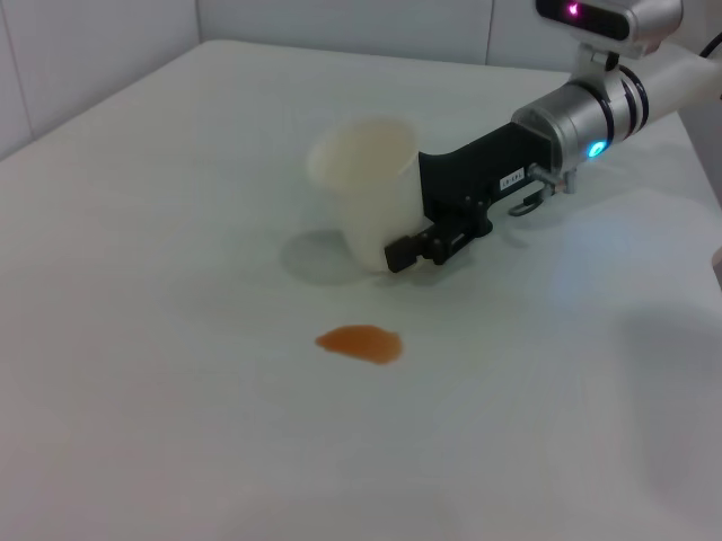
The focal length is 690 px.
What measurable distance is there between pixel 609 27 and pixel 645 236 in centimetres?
16.7

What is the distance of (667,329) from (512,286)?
0.10 m

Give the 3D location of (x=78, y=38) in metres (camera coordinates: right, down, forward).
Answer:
(-0.263, -0.225, 0.663)

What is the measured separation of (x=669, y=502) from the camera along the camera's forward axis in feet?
1.02

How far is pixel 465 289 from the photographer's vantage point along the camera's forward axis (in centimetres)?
44.9

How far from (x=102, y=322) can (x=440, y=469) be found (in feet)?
0.70

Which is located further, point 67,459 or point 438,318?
point 438,318

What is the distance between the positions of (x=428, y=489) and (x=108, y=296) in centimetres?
23.0

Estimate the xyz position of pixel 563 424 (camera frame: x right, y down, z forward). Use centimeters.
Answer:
(10.6, 7.6, 35.0)

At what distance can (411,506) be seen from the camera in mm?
302

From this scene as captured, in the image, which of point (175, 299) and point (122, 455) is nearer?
point (122, 455)

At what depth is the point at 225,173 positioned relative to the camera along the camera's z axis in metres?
0.58

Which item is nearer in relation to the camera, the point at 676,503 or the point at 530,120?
the point at 676,503

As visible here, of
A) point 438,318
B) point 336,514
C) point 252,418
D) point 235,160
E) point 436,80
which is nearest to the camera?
point 336,514

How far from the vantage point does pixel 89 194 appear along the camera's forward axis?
536 mm

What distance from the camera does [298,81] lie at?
0.80 metres

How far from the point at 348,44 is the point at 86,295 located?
597 millimetres

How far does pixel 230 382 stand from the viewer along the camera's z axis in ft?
1.19

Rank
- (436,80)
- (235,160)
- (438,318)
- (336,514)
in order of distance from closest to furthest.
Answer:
(336,514), (438,318), (235,160), (436,80)

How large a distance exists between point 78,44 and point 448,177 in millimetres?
427

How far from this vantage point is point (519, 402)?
361 mm

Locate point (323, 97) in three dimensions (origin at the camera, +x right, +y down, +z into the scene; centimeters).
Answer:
(-3.3, -19.5, 76.1)

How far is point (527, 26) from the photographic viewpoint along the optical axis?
856mm
